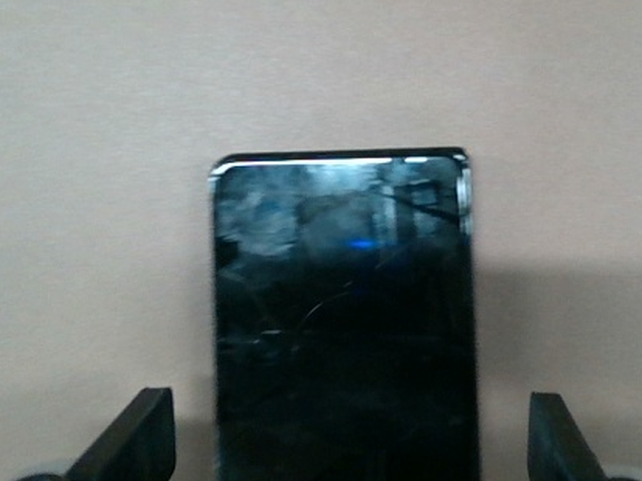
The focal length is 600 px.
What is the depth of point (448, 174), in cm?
15.9
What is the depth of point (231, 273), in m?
0.157
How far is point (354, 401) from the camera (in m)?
0.155
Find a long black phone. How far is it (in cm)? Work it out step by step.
Location: (345, 311)
Edges: (214, 350), (476, 344)
Size in pixels = sqrt((476 - 214)**2 + (350 - 344)**2) = 262 px
Actual size ~ 6.8 cm
Depth = focal length * actual size / size in pixels = 600 * 6.8 / 262 = 15.6 cm
